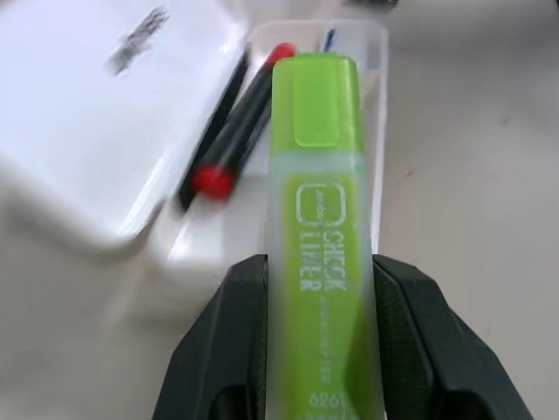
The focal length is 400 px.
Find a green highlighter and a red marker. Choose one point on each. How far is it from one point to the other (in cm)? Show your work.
Green highlighter: pixel (324, 409), depth ≈ 7.4 cm
Red marker: pixel (217, 173), depth ≈ 18.7 cm
Gap across the image ≈ 7.5 cm
Depth gap = 18.7 - 7.4 = 11.3 cm
Straight-line distance = √(gap across the image² + depth gap²) = √(7.5² + 11.3²) = 13.6 cm
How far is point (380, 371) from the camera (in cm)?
7.9
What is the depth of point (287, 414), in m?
0.08
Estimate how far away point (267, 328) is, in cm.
8.2
